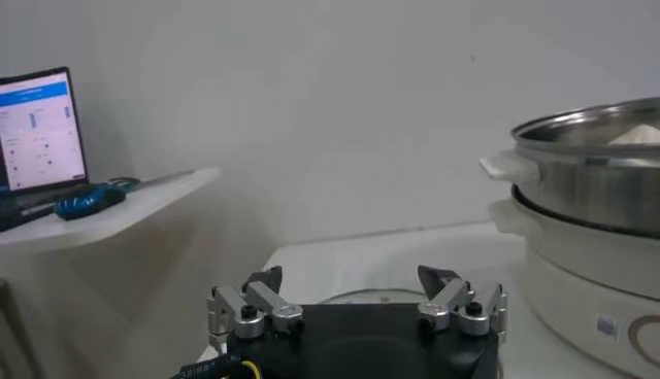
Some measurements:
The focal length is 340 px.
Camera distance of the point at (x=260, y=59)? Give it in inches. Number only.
26.8
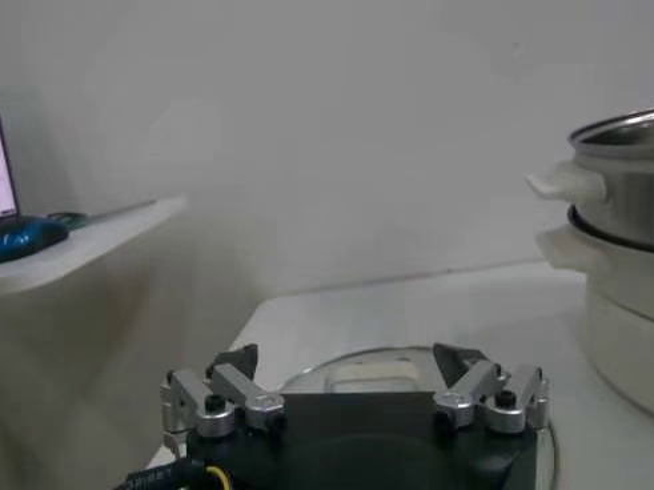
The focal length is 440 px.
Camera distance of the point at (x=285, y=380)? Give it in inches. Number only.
20.3
